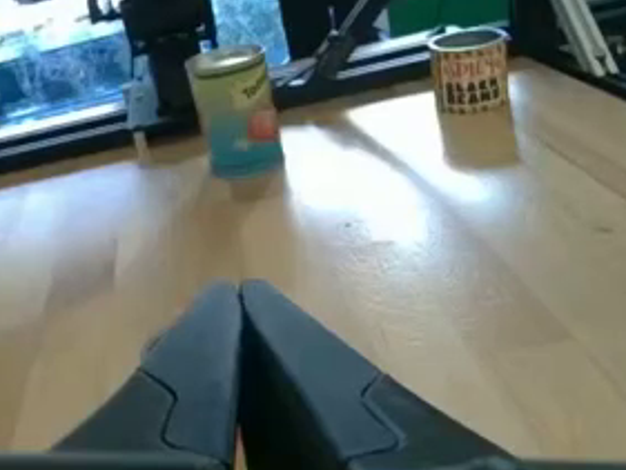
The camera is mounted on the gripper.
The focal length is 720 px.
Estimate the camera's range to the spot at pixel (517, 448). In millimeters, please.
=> 322 mm
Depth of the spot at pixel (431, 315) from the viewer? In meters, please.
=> 0.407 m
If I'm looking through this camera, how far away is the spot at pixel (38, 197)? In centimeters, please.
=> 63.0 cm
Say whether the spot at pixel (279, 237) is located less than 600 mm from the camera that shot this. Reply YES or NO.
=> YES
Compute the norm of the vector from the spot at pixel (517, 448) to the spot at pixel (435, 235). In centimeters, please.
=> 18.1 cm
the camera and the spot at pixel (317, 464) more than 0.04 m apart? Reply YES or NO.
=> YES
